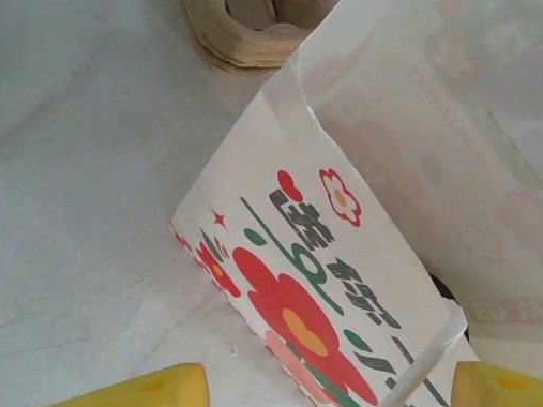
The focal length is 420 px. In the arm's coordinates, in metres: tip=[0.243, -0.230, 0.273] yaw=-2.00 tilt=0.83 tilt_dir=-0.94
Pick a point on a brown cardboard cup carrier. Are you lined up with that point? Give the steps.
Brown cardboard cup carrier: at (247, 15)
Spot straight below the gripper: (167, 347)
Offset right in the image ≈ 0.033 m
Offset up in the image ≈ 0.257 m
Image right, in the arm's axes = (cos(yaw), sin(yaw)) = (cos(-2.00), sin(-2.00)) = (-0.416, -0.909)
Image up, in the arm's axes = (-sin(yaw), cos(yaw)) = (0.909, -0.416)
Move = offset right × image right + offset up × image up = 0.033 × (-0.416, -0.909) + 0.257 × (0.909, -0.416) = (0.220, -0.137) m
Goal = tip + move = (0.243, -0.230) + (0.220, -0.137) = (0.463, -0.367) m
Length of the move = √(0.220² + (-0.137)²) = 0.259 m
Lined up (within 0.02 m)? 0.259 ≥ 0.02, so no
